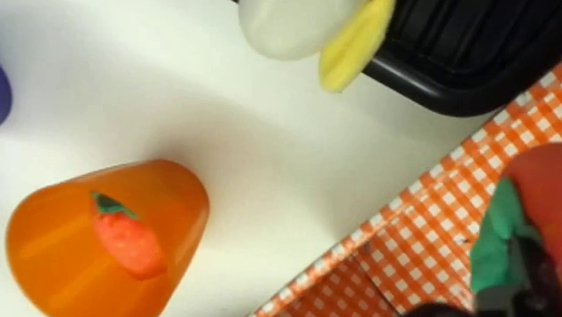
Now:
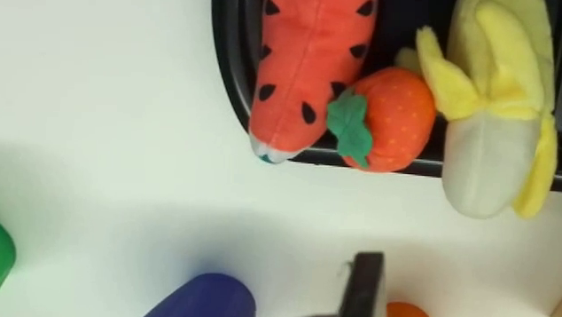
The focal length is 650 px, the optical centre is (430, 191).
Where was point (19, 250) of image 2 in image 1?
out of view
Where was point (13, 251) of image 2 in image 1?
out of view
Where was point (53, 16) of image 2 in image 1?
out of view
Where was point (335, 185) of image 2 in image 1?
out of view
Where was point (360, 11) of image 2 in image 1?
out of view
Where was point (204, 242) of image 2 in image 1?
out of view
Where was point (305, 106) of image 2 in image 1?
out of view
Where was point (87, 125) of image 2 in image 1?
out of view
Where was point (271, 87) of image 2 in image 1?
out of view
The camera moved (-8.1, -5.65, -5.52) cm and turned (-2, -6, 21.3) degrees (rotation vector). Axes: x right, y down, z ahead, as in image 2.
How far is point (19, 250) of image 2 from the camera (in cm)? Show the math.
In image 1: out of view, so can't triangulate
Depth by eye ~ 43.4 cm
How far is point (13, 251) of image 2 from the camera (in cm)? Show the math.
In image 1: out of view, so can't triangulate
Depth by eye ~ 43.2 cm
